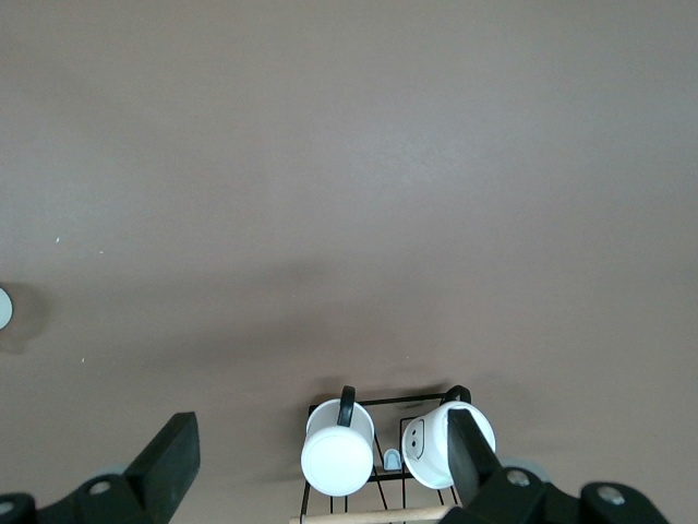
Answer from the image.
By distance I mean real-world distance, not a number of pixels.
Input: What is the Euclidean distance between the spot at (152, 138) and the spot at (27, 439)?
Output: ~514 millimeters
Input: If I'm looking through this camera, how far away is the spot at (206, 171)?
Output: ~597 millimeters
Input: Could you tell me how far apart the spot at (336, 59) and the spot at (206, 171) really are?
Output: ~238 millimeters
Input: closer one? the spot at (501, 54) / the spot at (27, 439)
Output: the spot at (501, 54)
Input: Find the depth of the spot at (443, 16).
Output: ~562 millimeters
Input: Give the 3D distance separating the spot at (501, 54) and the spot at (286, 400).
Output: ~587 millimeters
